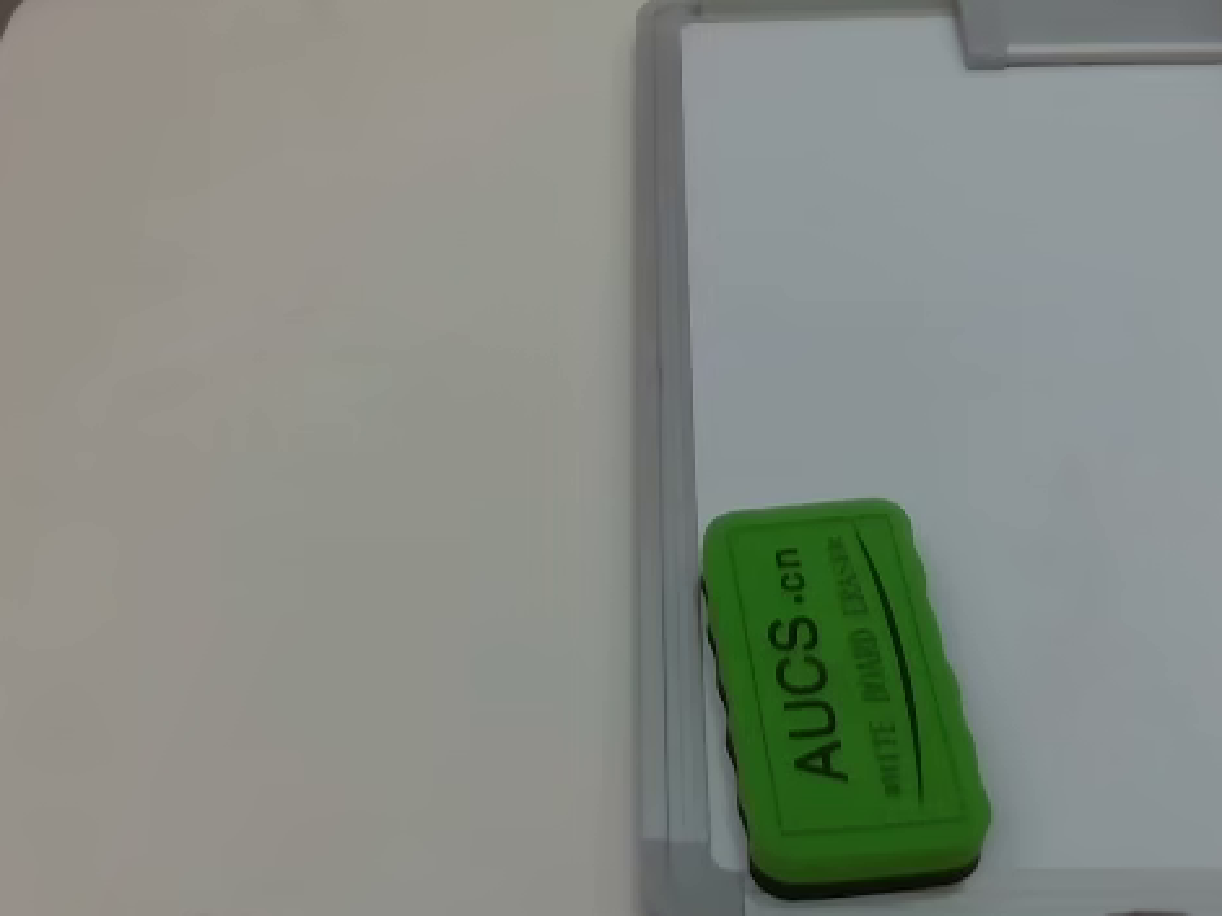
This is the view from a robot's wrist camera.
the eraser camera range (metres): 0.368
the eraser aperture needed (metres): 0.056
